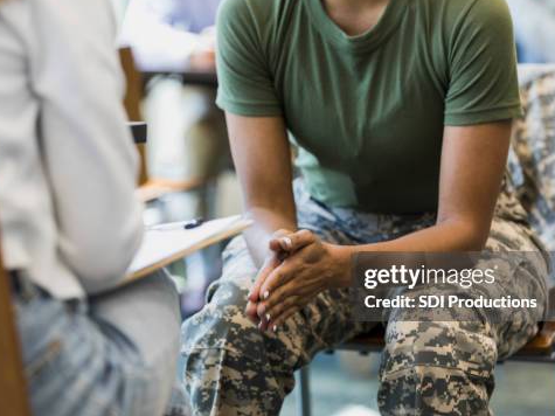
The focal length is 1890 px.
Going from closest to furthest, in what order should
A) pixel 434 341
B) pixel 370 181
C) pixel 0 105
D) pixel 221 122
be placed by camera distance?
pixel 0 105 < pixel 434 341 < pixel 370 181 < pixel 221 122

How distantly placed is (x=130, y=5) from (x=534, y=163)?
2239mm

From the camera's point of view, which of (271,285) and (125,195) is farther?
(271,285)

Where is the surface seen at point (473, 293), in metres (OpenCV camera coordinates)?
(0.28, 0.12, 2.73)

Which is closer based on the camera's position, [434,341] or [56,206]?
[56,206]

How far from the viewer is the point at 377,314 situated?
294cm

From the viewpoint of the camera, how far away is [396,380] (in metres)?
2.58

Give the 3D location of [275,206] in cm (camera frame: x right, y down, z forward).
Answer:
(0, 0, 299)

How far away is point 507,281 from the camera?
2.87 m

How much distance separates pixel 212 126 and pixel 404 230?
246 cm

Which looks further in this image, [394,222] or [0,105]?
[394,222]

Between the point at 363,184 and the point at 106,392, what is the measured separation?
136 centimetres

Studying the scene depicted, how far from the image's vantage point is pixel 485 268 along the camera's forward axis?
2.87 m

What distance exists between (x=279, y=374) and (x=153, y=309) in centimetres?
89

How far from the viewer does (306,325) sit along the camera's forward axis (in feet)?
9.37

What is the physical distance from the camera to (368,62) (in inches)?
115

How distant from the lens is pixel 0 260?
1565 millimetres

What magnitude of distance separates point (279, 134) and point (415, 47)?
29 centimetres

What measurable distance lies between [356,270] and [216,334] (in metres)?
0.24

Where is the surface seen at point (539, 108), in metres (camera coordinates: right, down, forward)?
(0.47, -0.18, 3.39)

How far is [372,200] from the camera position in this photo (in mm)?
3084

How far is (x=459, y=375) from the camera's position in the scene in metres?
2.51

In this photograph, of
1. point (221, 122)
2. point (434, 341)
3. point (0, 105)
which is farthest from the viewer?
point (221, 122)
